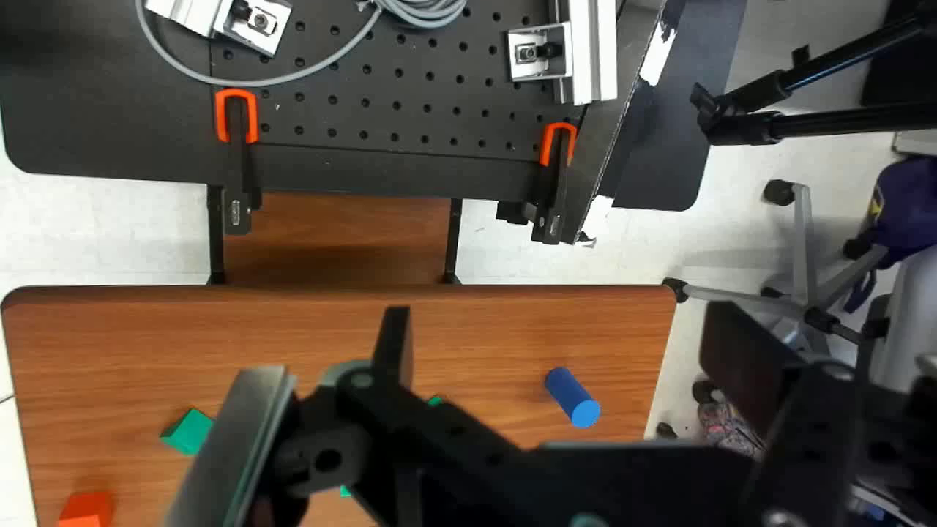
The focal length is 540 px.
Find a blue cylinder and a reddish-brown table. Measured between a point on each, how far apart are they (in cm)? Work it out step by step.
Blue cylinder: pixel (575, 400), depth ~ 50.7 cm
Reddish-brown table: pixel (512, 329), depth ~ 52.3 cm
Offset in the image plane ~ 8.6 cm
Depth offset = 52.3 - 50.7 = 1.6 cm
Straight-line distance = sqrt(offset in the image plane**2 + depth offset**2) = sqrt(8.6**2 + 1.6**2) = 8.7 cm
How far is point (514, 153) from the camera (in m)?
0.48
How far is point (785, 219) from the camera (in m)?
1.51
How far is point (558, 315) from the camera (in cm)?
53.2
